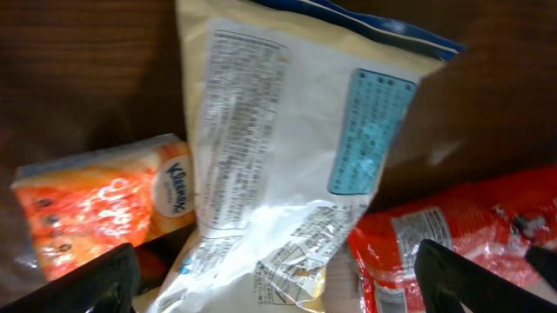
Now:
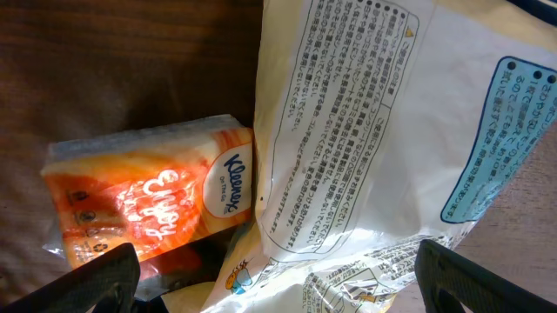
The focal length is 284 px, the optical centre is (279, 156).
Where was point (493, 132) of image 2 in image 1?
[355, 123]
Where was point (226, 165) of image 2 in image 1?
[168, 172]
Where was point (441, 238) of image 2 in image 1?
[336, 208]
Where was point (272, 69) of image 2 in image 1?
[191, 94]
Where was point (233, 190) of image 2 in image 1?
[178, 193]
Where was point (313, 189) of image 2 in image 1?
[226, 177]
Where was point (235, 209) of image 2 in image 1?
[182, 210]
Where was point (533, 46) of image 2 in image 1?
[374, 60]
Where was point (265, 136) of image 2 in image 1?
[193, 144]
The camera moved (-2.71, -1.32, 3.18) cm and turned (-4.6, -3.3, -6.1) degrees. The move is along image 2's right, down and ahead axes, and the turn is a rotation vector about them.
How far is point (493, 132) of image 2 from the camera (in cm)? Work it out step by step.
Same point in image 1: (355, 123)
Lens distortion: small
Corrected for the turn = (355, 123) rotated by (4.6, 3.3, 6.1) degrees = (378, 108)
Disparity in x = 378 - 493 = -115 px
Pixels from centre = 378 - 279 = 99 px
Depth = (focal length · move right - pixels from centre · move ahead) / disparity = (284 · (-2.71) - 99 · 3.18) / (-115) = (-769.64 - 314.82) / (-115) = -1084.46 / (-115) = 9.4 cm
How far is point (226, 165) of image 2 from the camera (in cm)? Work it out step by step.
Same point in image 1: (168, 172)
Lens distortion: small
Corrected for the turn = (168, 172) rotated by (4.6, 3.3, 6.1) degrees = (187, 138)
Disparity in x = 187 - 226 = -39 px
Pixels from centre = 187 - 279 = -92 px
Depth = (focal length · move right - pixels from centre · move ahead) / disparity = (284 · (-2.71) - (-92) · 3.18) / (-39) = (-769.64 - (-292.56)) / (-39) = -477.08 / (-39) = 12.2 cm
